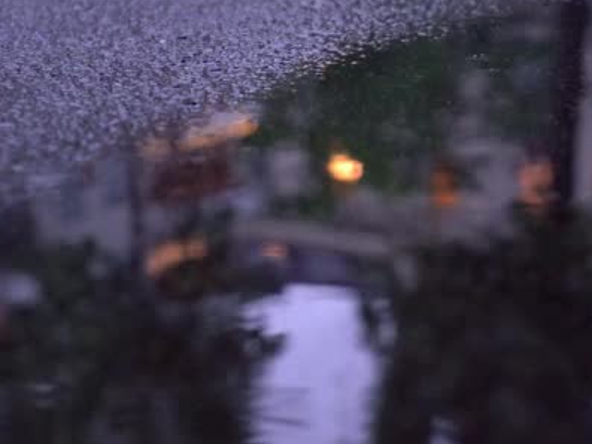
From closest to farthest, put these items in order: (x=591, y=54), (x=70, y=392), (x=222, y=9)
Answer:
(x=70, y=392), (x=591, y=54), (x=222, y=9)

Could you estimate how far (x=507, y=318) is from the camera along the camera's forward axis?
2.80 metres

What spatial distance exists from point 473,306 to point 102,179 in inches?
42.1

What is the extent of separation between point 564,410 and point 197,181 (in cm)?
137

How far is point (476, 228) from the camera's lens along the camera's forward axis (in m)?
3.27

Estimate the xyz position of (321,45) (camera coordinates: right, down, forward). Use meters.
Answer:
(0.07, -0.51, 5.30)

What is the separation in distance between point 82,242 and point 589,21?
2.90m

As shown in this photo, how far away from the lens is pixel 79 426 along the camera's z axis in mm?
2485

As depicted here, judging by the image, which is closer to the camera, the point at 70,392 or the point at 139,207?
the point at 70,392

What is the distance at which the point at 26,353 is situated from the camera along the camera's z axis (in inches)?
108

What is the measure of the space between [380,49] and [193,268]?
2.22 metres

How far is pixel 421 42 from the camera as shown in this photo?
535 centimetres

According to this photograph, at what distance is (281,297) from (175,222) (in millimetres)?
438

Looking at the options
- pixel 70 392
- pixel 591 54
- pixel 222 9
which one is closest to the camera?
pixel 70 392

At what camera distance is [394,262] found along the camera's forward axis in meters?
3.10

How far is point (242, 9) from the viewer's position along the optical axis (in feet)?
19.8

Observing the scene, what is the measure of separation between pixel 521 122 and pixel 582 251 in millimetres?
1034

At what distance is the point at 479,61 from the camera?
500cm

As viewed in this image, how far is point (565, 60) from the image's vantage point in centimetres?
501

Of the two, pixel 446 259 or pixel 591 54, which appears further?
pixel 591 54

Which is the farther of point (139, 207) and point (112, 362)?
point (139, 207)

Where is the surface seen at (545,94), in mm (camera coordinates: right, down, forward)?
(607, -311, 4480)

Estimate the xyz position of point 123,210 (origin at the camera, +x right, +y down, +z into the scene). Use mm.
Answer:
(-311, -22, 3428)
